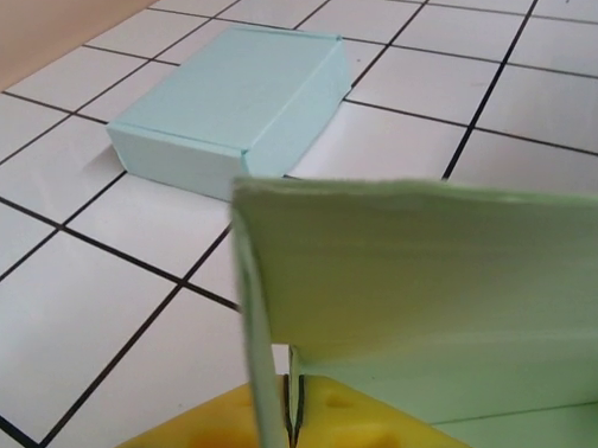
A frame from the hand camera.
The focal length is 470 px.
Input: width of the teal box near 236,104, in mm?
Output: approx. 168 millimetres
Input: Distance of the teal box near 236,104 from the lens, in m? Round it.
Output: approx. 0.30 metres
